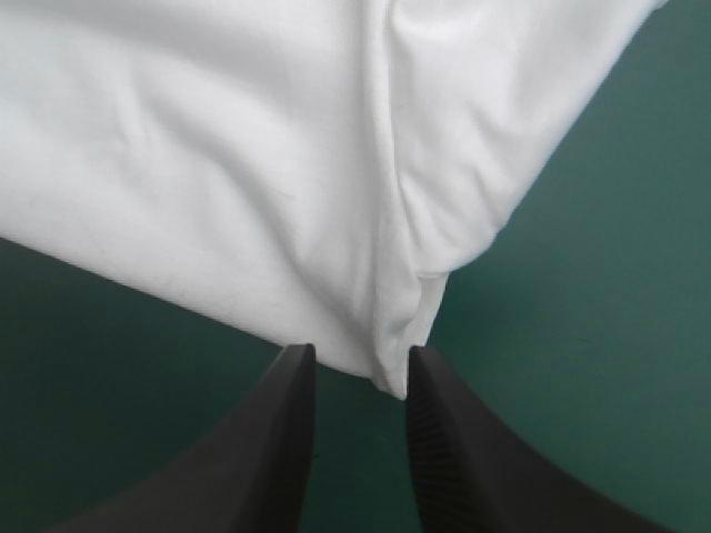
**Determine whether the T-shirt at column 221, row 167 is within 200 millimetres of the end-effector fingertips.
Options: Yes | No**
Yes

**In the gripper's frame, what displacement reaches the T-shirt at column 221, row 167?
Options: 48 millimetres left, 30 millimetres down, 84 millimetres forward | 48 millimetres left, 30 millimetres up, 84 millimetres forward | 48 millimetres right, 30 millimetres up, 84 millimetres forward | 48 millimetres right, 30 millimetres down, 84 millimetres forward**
48 millimetres left, 30 millimetres up, 84 millimetres forward

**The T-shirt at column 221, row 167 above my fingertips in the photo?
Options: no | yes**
yes

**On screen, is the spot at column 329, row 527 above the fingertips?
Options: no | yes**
no

